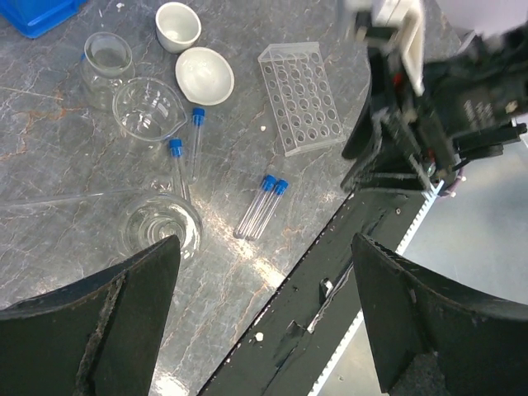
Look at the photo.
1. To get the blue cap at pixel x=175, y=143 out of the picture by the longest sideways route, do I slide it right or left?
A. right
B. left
A
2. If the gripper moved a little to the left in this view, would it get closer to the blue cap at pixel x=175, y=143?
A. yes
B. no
A
